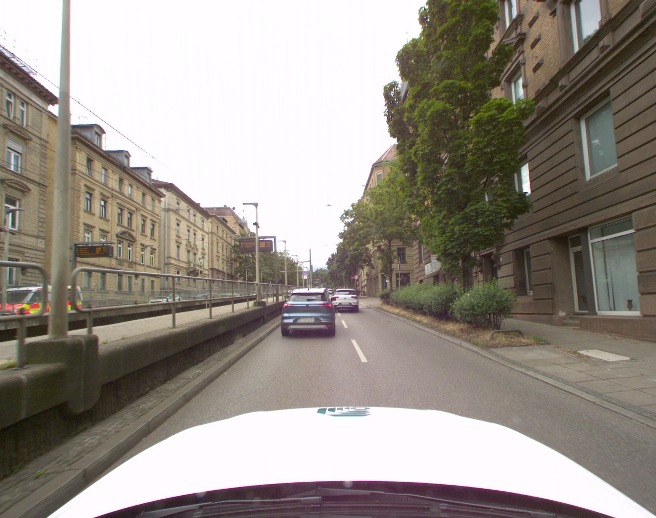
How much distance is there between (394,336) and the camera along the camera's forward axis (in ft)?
32.9

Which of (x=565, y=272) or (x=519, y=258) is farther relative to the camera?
(x=519, y=258)

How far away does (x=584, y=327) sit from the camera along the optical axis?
869 centimetres

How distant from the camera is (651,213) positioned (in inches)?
276

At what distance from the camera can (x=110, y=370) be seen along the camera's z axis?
11.6ft

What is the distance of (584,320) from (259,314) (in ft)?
32.8

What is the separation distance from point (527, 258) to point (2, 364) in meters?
14.0

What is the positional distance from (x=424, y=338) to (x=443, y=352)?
211cm

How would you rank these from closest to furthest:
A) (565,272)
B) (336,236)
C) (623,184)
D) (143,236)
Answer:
(623,184) → (565,272) → (336,236) → (143,236)

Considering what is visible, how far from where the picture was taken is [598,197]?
856 centimetres

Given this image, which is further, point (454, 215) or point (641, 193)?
point (454, 215)

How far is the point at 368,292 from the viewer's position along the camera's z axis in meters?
54.7

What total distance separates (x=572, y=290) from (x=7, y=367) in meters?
12.7

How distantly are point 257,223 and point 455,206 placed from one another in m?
7.41

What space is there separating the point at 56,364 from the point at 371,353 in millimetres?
5815

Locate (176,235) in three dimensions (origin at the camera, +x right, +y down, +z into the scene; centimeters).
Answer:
(-2181, -322, 4808)

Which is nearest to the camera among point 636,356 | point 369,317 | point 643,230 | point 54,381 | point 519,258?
point 54,381

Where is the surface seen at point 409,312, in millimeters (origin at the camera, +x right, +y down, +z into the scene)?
(4112, 2701, 16039)

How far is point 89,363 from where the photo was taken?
3287mm

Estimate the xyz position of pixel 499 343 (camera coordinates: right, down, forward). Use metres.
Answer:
(4.10, 1.99, 7.46)

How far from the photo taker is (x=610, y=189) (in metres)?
8.21

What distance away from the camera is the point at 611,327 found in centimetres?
782

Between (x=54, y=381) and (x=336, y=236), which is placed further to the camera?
(x=336, y=236)
